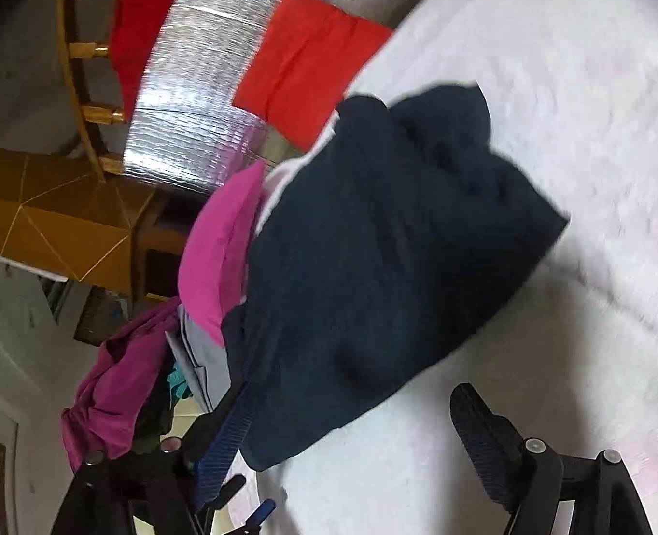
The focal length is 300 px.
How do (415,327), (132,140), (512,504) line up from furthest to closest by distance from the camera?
(132,140) → (415,327) → (512,504)

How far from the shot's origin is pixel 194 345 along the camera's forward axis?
78.7cm

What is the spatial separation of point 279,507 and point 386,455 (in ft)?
0.867

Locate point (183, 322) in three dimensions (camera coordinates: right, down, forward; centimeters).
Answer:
(-45.4, 15.9, 83.4)

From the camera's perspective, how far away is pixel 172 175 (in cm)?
94.8

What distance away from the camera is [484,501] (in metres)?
0.105

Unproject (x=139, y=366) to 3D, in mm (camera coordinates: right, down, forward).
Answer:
(-571, 273, 718)

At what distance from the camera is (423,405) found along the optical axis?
174mm

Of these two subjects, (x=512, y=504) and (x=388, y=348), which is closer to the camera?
(x=512, y=504)

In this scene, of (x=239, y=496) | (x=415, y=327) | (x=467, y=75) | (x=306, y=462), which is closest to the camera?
(x=415, y=327)

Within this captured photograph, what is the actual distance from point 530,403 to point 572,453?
0.036 metres

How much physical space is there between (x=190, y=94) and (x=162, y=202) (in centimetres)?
41.7

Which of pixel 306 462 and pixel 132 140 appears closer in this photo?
pixel 306 462

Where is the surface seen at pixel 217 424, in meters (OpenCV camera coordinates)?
(-0.036, 0.048, 0.079)

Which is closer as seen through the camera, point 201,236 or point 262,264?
point 262,264

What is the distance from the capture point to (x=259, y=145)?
0.933 meters

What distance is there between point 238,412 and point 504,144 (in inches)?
8.59

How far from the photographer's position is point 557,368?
0.103 meters

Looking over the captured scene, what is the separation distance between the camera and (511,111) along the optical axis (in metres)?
0.166

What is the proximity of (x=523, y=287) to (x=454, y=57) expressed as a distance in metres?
0.270

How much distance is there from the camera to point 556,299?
114mm

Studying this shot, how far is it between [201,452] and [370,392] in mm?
151

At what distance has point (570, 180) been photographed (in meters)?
0.118
